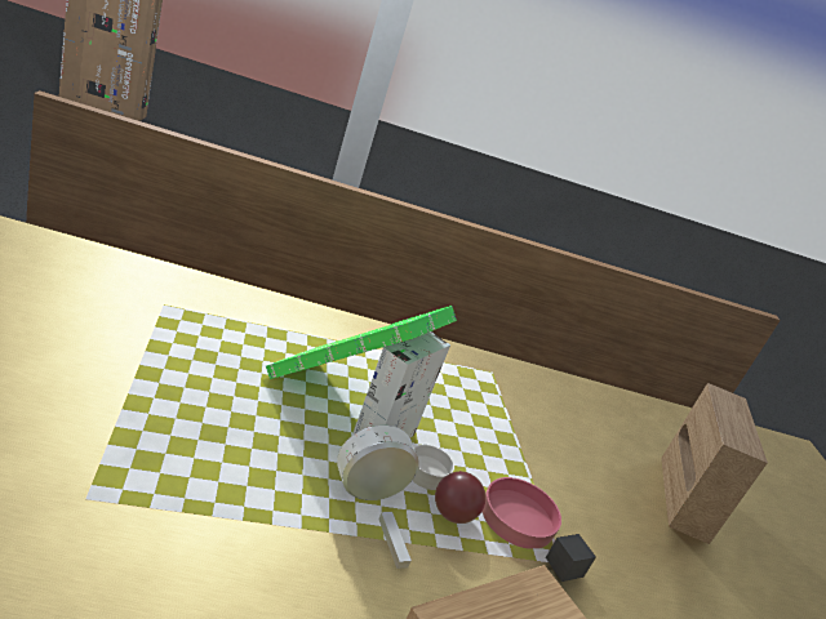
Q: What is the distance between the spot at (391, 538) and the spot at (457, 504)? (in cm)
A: 8.1 cm
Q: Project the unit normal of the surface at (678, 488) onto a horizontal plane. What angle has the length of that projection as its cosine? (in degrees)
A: 1 deg
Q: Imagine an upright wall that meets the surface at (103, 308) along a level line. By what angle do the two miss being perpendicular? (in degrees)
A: 0 deg
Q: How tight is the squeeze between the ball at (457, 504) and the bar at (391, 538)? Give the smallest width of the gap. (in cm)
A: 5.2 cm
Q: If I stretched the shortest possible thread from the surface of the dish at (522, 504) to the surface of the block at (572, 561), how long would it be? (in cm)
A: 1.2 cm
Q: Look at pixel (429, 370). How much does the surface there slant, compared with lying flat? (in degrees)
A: 90 deg
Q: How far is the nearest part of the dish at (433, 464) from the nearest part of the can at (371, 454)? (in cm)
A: 2.1 cm
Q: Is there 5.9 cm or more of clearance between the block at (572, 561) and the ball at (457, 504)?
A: yes
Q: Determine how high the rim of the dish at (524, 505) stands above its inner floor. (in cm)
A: 1.8 cm
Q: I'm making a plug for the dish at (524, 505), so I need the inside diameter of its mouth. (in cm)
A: 8.8 cm
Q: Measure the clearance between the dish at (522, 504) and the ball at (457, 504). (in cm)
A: 1.2 cm
